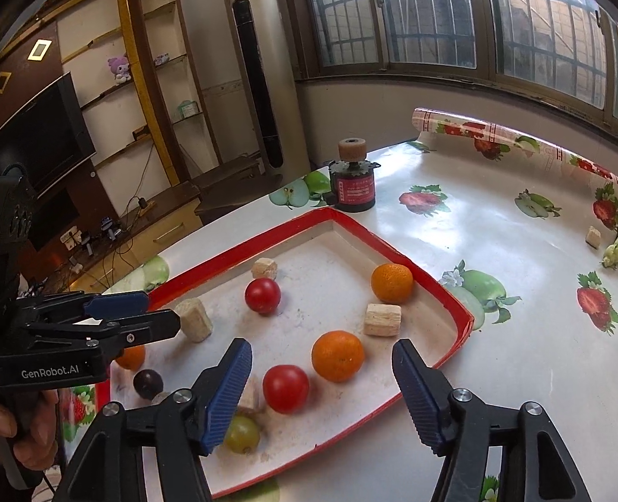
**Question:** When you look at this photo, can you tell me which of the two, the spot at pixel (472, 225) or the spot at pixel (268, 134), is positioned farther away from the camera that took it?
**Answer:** spot at pixel (268, 134)

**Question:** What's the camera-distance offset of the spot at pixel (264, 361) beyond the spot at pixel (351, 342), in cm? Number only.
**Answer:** 3.1

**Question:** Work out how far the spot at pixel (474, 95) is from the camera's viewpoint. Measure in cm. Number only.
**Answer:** 88.7

